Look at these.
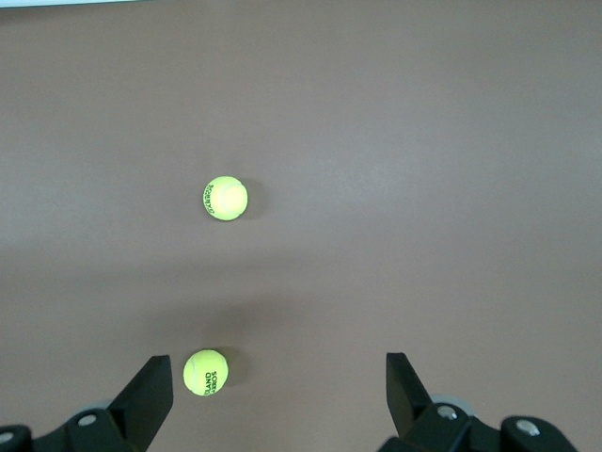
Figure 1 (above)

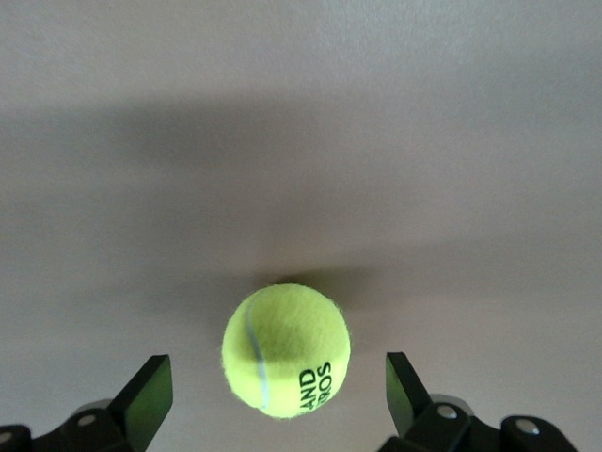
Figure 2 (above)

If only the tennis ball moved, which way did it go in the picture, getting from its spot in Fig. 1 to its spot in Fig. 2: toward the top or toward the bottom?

toward the bottom

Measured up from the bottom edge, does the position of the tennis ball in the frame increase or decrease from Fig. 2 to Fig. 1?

increase

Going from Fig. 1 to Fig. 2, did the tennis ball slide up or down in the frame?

down

